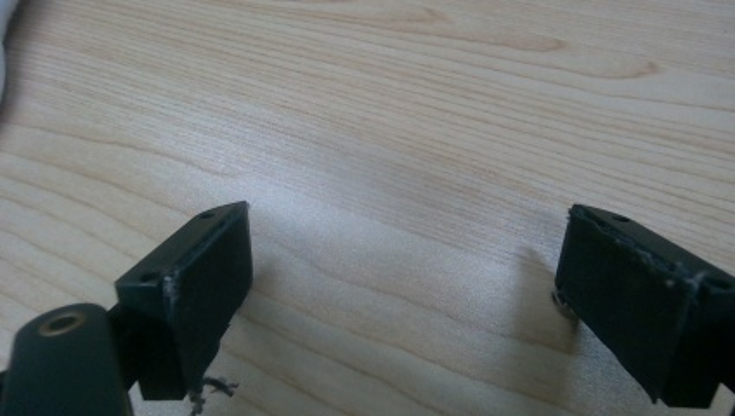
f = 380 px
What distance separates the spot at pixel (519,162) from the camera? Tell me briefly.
4.7 inches from the camera.
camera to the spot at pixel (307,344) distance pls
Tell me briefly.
About 3.7 inches from the camera.
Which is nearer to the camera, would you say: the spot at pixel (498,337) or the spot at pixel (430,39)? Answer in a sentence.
I'd say the spot at pixel (498,337).
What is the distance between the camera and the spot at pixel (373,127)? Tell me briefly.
Looks like 4.9 inches.
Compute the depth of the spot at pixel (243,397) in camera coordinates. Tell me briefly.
Depth: 3.5 inches.
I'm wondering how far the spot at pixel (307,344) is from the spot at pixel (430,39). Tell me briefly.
Close to 4.7 inches.
